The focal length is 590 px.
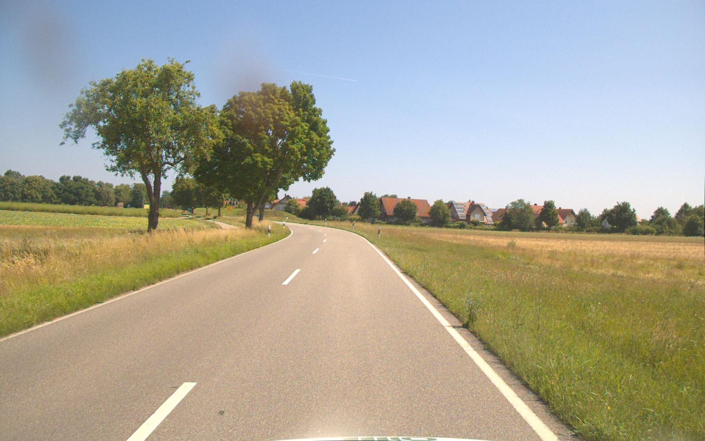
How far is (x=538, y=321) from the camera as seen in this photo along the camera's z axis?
8.01m

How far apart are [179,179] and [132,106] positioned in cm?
617

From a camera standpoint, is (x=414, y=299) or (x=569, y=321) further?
(x=414, y=299)

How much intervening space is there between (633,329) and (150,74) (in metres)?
23.1

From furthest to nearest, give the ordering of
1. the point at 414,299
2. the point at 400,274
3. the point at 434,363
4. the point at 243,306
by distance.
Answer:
the point at 400,274 → the point at 414,299 → the point at 243,306 → the point at 434,363

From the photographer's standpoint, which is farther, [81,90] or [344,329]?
[81,90]

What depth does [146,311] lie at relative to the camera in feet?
32.0

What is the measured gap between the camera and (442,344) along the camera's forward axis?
23.8 feet

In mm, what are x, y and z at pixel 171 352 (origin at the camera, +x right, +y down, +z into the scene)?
(-2106, 1463, 6694)

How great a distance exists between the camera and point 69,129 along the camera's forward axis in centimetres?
2487

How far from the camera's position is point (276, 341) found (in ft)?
24.2

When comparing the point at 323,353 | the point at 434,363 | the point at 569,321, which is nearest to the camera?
the point at 434,363

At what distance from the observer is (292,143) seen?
5127cm

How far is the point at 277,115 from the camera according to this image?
154 feet

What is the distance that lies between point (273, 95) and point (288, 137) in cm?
443

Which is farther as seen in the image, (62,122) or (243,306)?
(62,122)

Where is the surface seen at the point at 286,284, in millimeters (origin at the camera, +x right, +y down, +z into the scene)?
(-1642, 1482, 13623)

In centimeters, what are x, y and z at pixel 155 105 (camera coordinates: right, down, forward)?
(-786, -411, 2298)

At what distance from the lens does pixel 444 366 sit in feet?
20.4

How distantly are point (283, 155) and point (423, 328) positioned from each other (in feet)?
134

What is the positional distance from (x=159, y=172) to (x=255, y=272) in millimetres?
12154

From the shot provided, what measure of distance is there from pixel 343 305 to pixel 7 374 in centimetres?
561

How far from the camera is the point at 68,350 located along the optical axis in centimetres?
686
